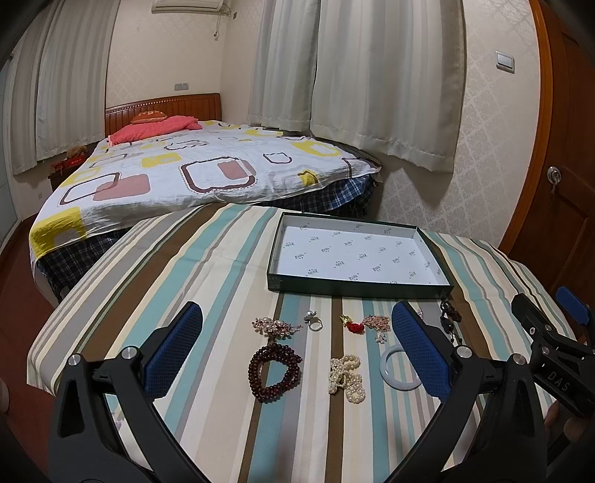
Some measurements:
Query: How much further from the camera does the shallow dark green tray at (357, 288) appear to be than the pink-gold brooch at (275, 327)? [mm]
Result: 57
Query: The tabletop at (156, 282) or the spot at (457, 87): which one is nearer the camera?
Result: tabletop at (156, 282)
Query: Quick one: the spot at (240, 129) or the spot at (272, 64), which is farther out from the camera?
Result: spot at (240, 129)
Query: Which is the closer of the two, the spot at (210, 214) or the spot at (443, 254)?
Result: spot at (443, 254)
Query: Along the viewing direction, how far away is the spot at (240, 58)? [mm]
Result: 1770
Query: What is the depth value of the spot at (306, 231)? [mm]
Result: 510
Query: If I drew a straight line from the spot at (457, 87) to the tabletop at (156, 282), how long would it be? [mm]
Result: 1176
